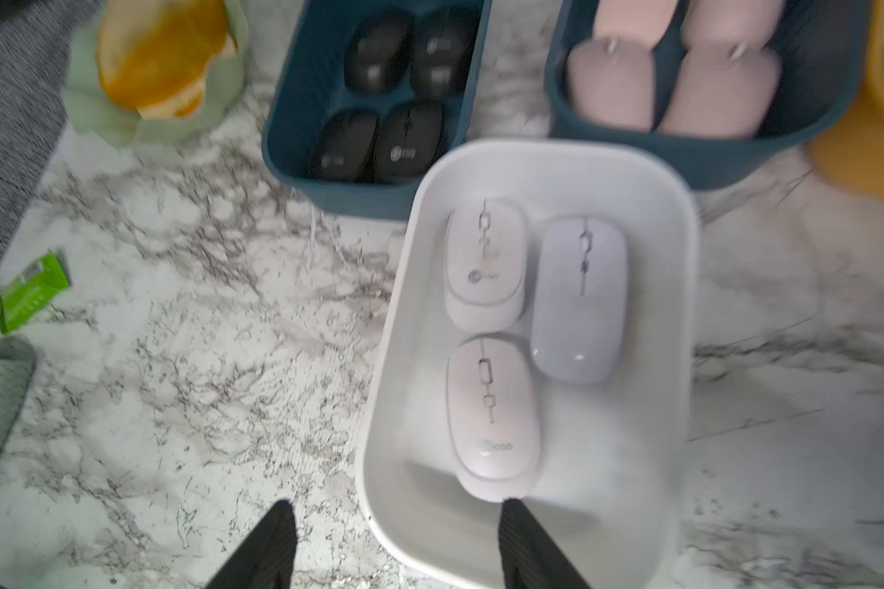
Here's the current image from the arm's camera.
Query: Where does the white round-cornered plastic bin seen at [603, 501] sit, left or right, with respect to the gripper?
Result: right
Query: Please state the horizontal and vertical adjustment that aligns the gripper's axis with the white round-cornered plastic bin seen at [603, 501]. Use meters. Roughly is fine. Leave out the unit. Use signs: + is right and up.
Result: 0.13, -0.12
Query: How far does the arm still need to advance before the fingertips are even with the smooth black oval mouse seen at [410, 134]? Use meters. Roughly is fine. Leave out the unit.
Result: 0.27
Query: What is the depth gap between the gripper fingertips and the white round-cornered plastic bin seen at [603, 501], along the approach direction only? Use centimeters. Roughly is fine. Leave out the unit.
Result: 10
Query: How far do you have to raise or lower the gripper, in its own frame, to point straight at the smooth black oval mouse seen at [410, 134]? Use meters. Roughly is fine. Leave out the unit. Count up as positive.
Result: 0.08
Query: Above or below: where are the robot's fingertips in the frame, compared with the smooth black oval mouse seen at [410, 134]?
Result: below
